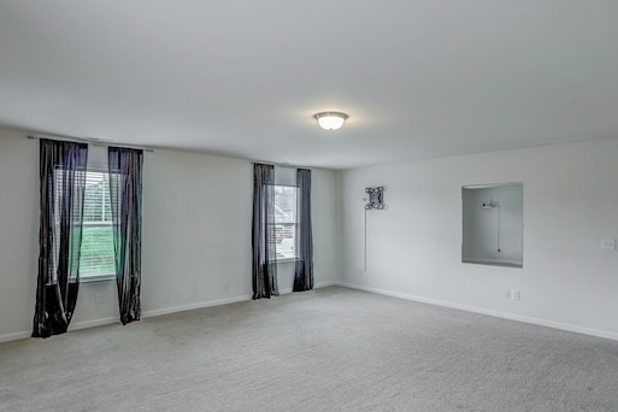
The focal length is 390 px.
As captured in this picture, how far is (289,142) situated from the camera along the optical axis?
4969 millimetres

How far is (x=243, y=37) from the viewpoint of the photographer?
2127 mm

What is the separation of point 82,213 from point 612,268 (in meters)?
6.21

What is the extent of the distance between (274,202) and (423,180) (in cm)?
250

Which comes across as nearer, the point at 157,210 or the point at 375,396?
the point at 375,396

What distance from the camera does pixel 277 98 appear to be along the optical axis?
3142mm

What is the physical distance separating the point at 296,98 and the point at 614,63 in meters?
2.13

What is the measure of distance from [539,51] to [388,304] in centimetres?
454

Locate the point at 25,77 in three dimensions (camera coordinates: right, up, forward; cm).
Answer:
(-191, 87, 280)

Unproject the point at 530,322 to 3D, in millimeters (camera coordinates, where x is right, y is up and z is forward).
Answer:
(2862, -1498, 4917)

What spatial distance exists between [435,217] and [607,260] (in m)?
2.31

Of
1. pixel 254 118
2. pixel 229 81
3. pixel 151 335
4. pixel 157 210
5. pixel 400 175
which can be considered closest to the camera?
pixel 229 81

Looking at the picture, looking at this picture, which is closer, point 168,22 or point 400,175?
point 168,22

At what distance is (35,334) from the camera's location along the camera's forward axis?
181 inches

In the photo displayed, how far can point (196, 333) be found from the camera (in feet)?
15.4

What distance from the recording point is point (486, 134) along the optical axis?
14.0 feet

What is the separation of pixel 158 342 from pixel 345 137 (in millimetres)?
3071

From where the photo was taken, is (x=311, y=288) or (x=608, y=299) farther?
(x=311, y=288)

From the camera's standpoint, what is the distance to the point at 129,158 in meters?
5.29

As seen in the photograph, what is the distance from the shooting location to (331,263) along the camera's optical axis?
25.1ft

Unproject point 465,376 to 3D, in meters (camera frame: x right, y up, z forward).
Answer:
(1.35, -1.46, 3.31)

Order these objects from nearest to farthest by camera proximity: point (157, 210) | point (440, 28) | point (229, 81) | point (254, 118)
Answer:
1. point (440, 28)
2. point (229, 81)
3. point (254, 118)
4. point (157, 210)

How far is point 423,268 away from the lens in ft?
20.4
